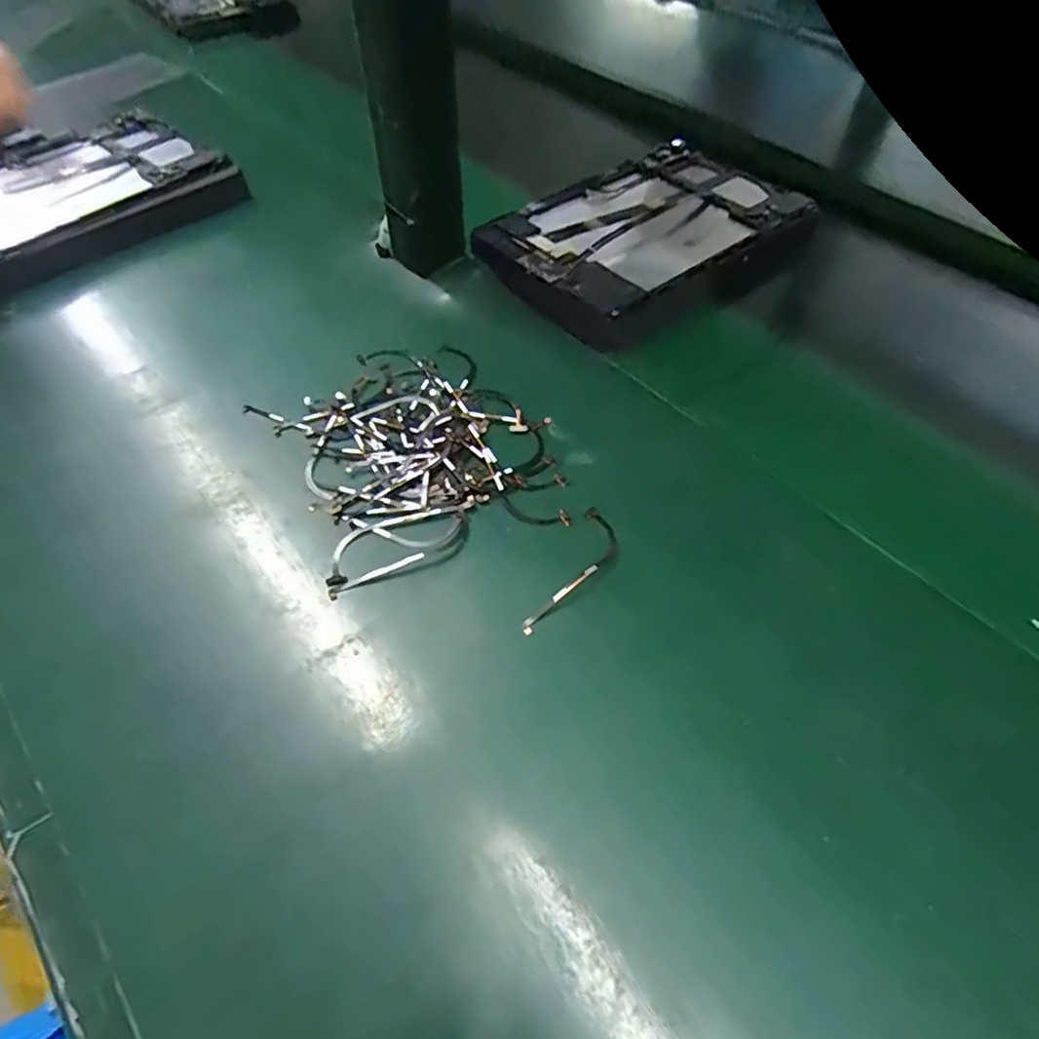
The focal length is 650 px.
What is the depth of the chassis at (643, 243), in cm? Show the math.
Endpoints: (532, 307), (793, 191)
Physical size ≈ 22.1 cm
Size in pixels = √((793 − 532)² + (307 − 191)²) = 286 px
Distance from the camera = focal length × physical size ÷ size in pixels = 650 × 22.1 ÷ 286 = 50.2 cm
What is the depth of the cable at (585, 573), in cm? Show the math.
Endpoints: (598, 510), (526, 636)
Physical size ≈ 7.4 cm
Size in pixels = √((598 − 526)² + (636 − 510)²) = 145 px
Distance from the camera = focal length × physical size ÷ size in pixels = 650 × 7.4 ÷ 145 = 33.2 cm
